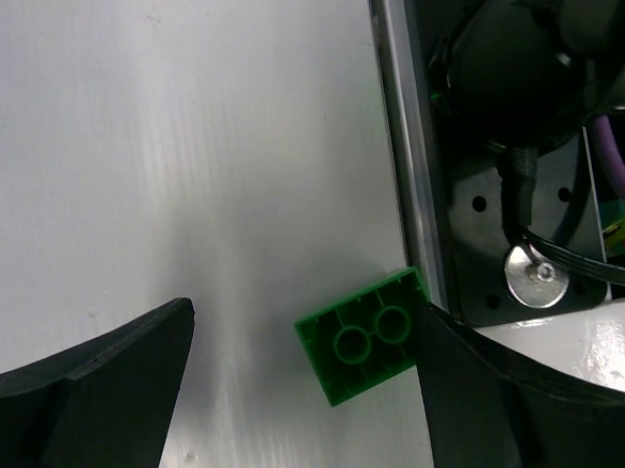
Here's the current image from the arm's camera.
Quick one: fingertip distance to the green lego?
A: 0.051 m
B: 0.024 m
B: 0.024 m
